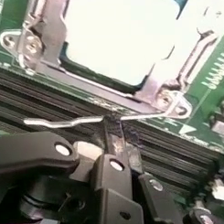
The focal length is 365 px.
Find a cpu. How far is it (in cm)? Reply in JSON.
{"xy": [128, 24], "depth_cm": 15.6}
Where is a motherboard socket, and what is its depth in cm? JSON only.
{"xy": [34, 34], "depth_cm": 16.7}
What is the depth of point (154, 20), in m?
0.153
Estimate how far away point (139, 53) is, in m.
0.164
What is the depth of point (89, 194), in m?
0.108
